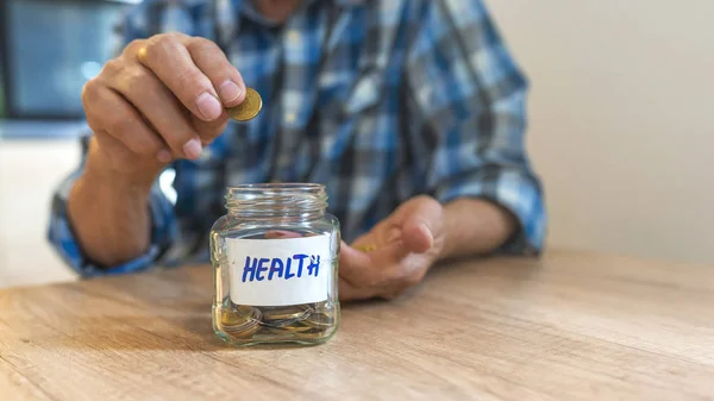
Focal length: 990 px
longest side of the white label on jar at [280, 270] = 67 millimetres
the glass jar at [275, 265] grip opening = 86 millimetres
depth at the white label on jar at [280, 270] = 659 millimetres
